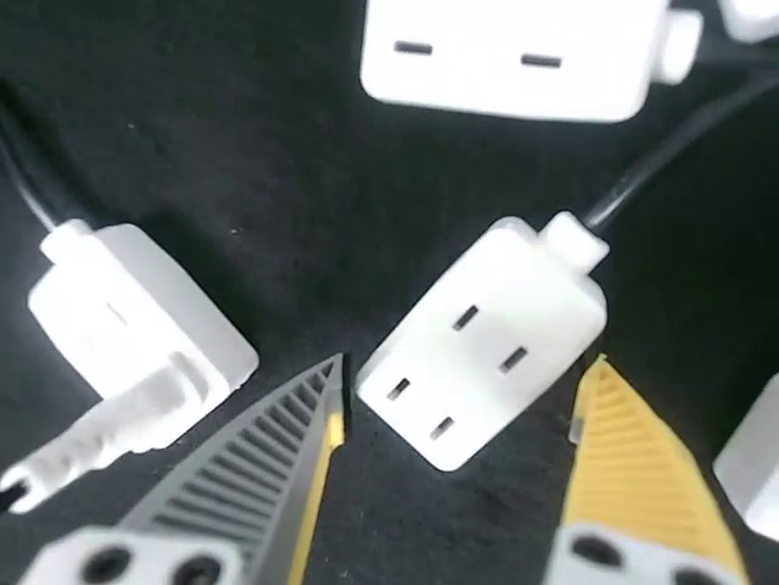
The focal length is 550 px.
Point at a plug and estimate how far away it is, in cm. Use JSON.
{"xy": [502, 326], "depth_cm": 10.7}
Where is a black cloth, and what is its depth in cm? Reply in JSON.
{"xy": [217, 122], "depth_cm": 12.4}
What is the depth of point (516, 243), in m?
0.10
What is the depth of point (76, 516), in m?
0.17
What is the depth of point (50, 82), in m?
0.13
